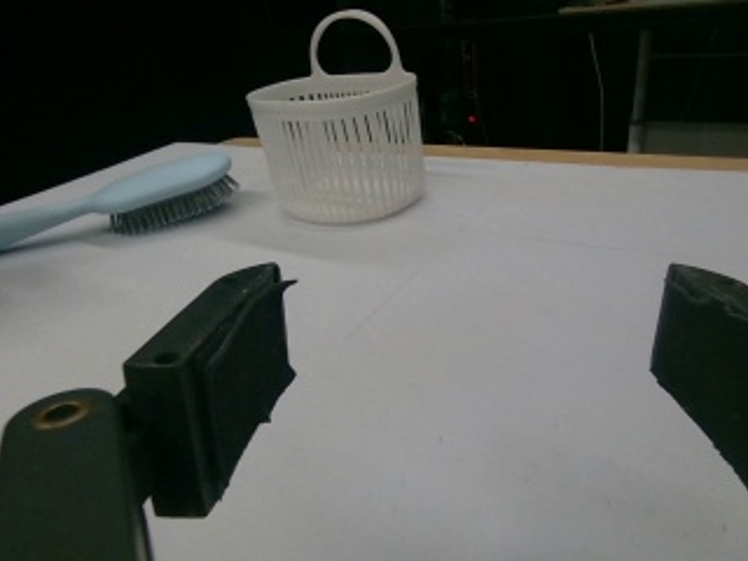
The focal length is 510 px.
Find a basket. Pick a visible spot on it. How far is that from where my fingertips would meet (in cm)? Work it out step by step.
Where the fingertips would meet: pixel (469, 309), depth ≈ 11.2 cm
Basket: pixel (335, 120), depth ≈ 34.0 cm
Ahead = object depth − fingertip depth = 34.0 − 11.2 = 22.8 cm
Right of the fingertips ≈ -7.2 cm
Down from the fingertips ≈ -11.3 cm
Distance = √(ahead² + right² + down²) = √(22.8² + (-7.2)² + (-11.3)²) = 26.4 cm
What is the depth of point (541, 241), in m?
0.333
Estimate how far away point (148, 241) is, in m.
0.405
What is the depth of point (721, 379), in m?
0.083
